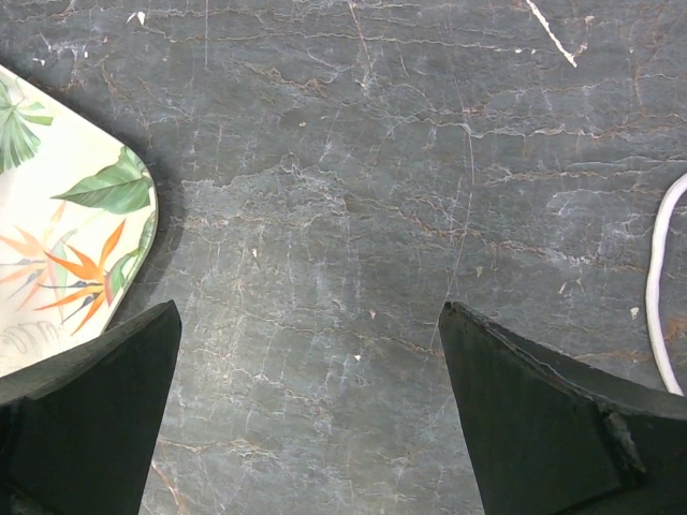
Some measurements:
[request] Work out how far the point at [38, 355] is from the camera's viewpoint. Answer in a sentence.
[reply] The camera sees the point at [38, 355] at a depth of 27.0 cm.
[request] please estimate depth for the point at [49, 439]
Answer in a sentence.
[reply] The depth of the point at [49, 439] is 7.3 cm.
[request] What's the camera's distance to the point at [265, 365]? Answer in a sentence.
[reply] Seen from the camera, the point at [265, 365] lies at a depth of 25.3 cm.
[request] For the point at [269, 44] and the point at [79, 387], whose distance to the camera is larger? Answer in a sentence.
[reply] Out of the point at [269, 44] and the point at [79, 387], the one further from the camera is the point at [269, 44].
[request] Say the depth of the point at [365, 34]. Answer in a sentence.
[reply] The camera sees the point at [365, 34] at a depth of 24.8 cm.
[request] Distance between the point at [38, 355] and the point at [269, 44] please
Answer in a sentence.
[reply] Taking depth into account, the point at [38, 355] and the point at [269, 44] are 23.1 cm apart.
